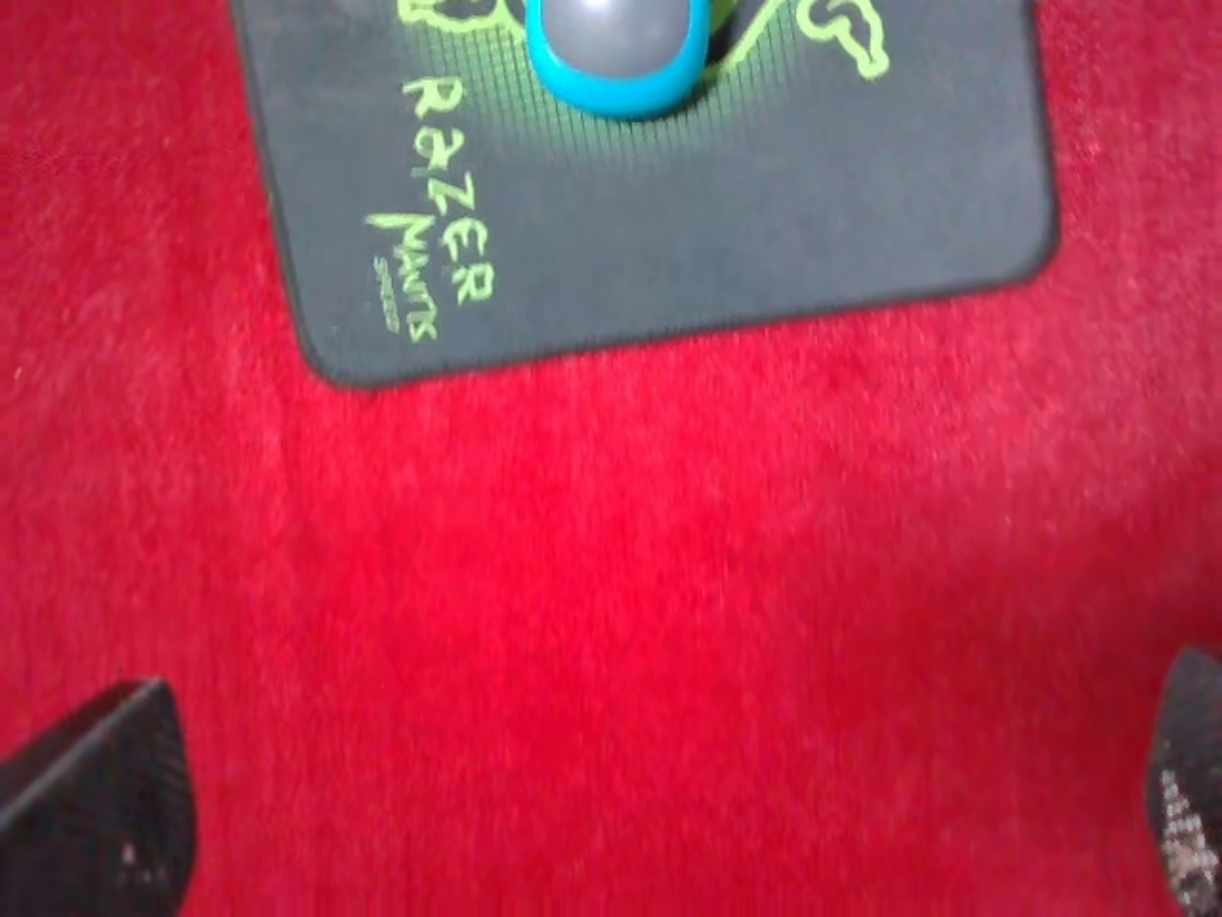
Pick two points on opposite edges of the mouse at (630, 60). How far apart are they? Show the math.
Real size ≈ 5.1 cm
Edges: (531, 60), (703, 60)
Size in the image = 703 - 531 = 172 px
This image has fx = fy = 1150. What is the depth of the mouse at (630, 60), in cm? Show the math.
Distance = focal length * real size / size in the image = 1150 * 5.1 / 172 = 34.1 cm
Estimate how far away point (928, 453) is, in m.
0.379
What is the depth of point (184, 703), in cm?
39.6
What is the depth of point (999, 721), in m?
0.388
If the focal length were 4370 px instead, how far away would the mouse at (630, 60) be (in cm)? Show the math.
Distance = focal length * real size / size in the image = 4370 * 5.1 / 172 = 129.6 cm
